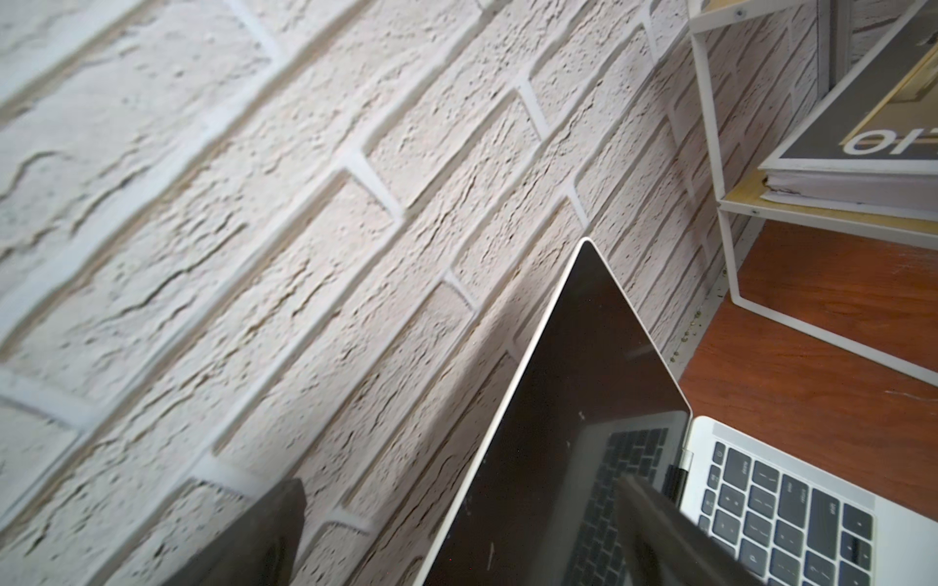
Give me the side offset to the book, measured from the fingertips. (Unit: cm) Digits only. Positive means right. 29.4
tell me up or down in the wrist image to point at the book up
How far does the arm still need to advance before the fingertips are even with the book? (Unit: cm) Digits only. 23.0
